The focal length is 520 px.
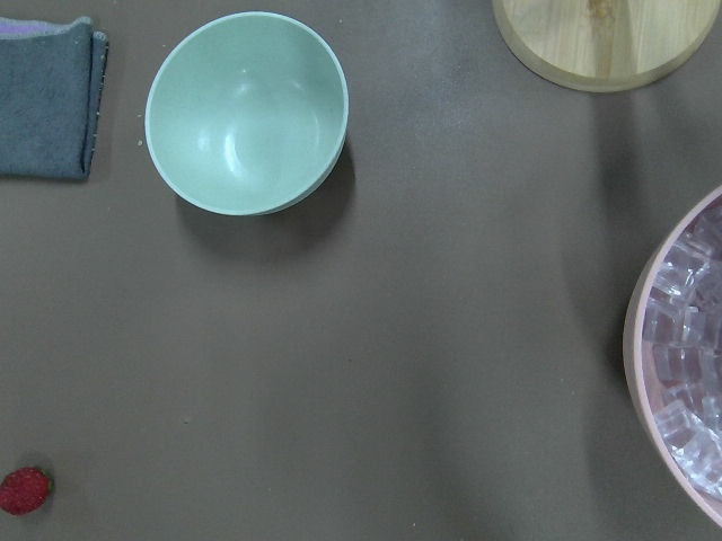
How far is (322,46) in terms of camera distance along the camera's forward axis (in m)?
0.33

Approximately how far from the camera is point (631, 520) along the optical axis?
325 millimetres

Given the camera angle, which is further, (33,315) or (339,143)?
(33,315)

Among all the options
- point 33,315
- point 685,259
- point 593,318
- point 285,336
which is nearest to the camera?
point 685,259

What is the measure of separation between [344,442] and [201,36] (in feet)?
0.95

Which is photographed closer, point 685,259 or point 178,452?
point 685,259

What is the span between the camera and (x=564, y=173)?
35.5 centimetres

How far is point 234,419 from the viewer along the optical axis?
0.37m

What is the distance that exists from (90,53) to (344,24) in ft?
0.65

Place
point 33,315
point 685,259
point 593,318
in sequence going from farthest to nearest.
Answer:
point 33,315, point 593,318, point 685,259

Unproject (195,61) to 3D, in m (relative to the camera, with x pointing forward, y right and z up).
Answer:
(0.354, -0.113, 0.141)

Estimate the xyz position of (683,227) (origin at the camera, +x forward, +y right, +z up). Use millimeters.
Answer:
(248, 153, 20)

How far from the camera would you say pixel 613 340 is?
0.34m

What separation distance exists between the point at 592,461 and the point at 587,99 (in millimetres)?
241

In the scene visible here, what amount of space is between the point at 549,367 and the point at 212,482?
0.24 m

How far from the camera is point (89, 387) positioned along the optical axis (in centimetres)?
38.8

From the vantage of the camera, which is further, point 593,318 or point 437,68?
point 437,68

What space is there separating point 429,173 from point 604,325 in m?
0.15

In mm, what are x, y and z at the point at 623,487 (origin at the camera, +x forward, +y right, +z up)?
(328, 164, -138)

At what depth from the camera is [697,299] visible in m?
0.29

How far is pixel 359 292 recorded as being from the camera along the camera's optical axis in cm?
36.7

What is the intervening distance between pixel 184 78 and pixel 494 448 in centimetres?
32.3

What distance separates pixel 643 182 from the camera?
34.7cm
